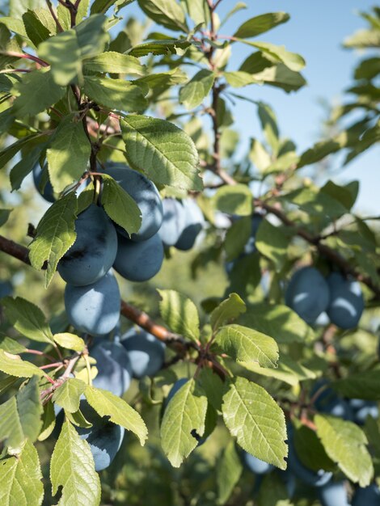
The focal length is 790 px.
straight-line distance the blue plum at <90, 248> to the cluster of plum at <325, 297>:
0.282 m
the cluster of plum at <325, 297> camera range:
0.673 m
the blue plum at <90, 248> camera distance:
0.453 m
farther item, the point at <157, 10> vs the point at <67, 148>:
The point at <157, 10>
